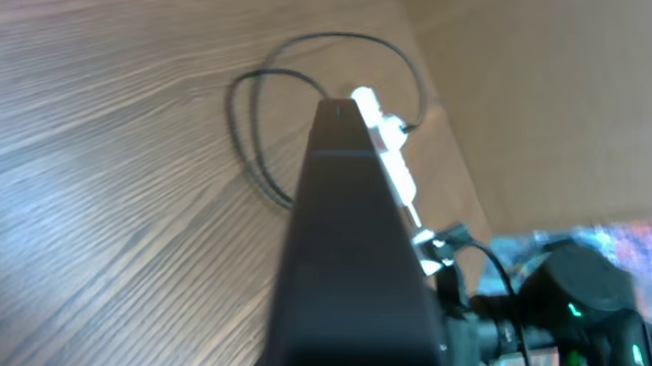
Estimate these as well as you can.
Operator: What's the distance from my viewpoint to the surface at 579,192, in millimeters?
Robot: 813 mm.
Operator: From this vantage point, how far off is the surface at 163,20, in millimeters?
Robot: 361 mm.
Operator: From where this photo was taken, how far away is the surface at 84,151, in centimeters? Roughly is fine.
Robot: 28 cm.
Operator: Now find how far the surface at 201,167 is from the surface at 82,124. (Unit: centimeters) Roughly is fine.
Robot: 10 cm.
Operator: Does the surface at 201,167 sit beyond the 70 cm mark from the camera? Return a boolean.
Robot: False
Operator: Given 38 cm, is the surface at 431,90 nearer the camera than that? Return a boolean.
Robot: False
